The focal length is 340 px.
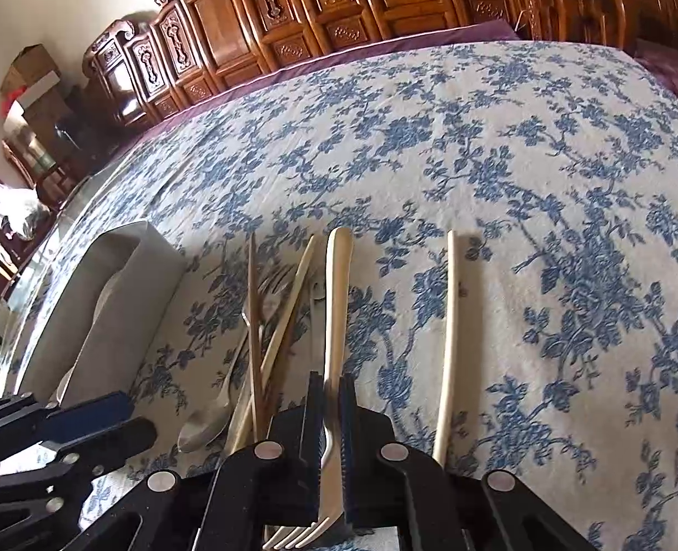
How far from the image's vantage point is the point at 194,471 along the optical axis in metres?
0.162

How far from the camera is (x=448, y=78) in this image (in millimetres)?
348

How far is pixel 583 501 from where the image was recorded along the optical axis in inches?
3.60

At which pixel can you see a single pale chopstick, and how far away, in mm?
[447,347], 159 mm

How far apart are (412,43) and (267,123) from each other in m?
0.664

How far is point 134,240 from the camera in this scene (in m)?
0.293

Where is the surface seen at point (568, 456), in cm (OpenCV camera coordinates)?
(10.0, 7.5, 10.7)

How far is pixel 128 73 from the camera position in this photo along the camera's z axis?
1252 millimetres

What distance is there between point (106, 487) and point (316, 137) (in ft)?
1.244

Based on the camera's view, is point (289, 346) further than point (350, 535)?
Yes

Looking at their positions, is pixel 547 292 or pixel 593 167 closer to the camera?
pixel 547 292

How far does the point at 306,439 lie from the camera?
3.21 inches

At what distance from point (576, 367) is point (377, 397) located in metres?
0.100

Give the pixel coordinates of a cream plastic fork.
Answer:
(336, 314)

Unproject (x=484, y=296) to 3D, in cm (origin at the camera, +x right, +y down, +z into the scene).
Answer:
(7.7, 1.0, 17.0)

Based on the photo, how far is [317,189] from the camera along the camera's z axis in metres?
0.283

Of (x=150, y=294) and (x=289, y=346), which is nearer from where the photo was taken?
(x=289, y=346)

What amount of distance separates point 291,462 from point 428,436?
86 mm

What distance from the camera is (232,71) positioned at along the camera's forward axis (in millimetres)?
1157
